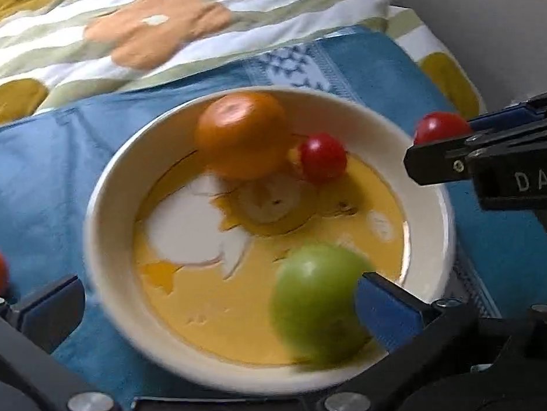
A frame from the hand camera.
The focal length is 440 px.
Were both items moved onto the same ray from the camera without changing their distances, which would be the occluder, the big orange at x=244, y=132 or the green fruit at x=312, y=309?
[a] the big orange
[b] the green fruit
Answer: b
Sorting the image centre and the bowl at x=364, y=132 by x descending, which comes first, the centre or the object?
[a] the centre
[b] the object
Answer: b
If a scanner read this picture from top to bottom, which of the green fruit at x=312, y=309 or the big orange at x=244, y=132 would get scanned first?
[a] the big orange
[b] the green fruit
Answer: a
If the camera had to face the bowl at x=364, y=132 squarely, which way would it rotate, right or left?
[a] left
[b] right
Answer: b
